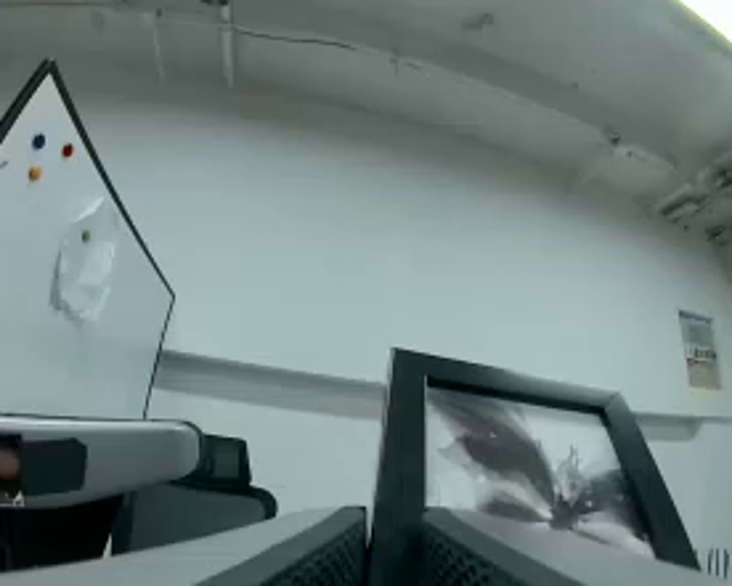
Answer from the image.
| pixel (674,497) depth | 1.9 m. |
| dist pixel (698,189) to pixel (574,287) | 1.4 m. |
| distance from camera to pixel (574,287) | 2.1 m. |
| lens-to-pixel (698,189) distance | 2.3 m. |
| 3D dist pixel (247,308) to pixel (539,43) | 2.1 m. |
